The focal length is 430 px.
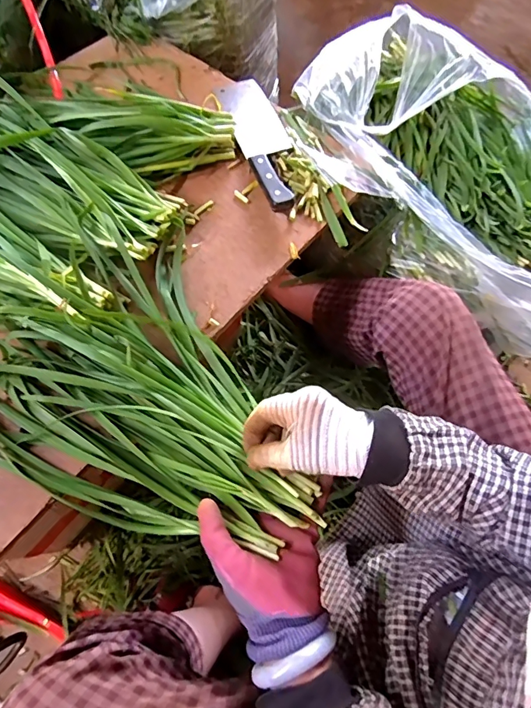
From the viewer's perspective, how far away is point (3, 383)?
1.436 ft

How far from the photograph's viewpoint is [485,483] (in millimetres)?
348

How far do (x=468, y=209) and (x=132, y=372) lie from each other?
557mm

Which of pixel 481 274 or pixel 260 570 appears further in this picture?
pixel 481 274

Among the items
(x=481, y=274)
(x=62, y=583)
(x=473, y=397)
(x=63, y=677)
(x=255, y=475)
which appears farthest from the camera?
(x=62, y=583)

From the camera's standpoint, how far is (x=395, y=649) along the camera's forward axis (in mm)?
364

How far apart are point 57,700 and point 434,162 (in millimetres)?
784

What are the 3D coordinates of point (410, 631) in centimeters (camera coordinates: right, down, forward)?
(12.0, 23.0, 36.9)

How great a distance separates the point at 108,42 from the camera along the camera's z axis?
2.294 feet

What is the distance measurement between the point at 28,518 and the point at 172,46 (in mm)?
740

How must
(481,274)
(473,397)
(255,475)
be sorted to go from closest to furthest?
1. (255,475)
2. (473,397)
3. (481,274)

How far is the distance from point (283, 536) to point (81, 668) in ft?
0.601

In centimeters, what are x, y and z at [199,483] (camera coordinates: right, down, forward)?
(-6.2, 12.2, 41.0)

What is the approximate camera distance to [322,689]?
0.318 metres

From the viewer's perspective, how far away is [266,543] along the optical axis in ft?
1.278

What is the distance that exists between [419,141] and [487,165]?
0.111m

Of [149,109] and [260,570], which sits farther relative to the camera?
[149,109]

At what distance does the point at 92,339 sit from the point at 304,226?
294 millimetres

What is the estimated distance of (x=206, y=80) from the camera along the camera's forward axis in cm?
66.8

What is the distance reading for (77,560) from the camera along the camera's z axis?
28.31 inches

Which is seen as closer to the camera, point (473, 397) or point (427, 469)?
point (427, 469)

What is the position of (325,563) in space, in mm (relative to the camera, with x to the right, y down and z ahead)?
(69, 242, 510)

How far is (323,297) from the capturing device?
2.321 feet
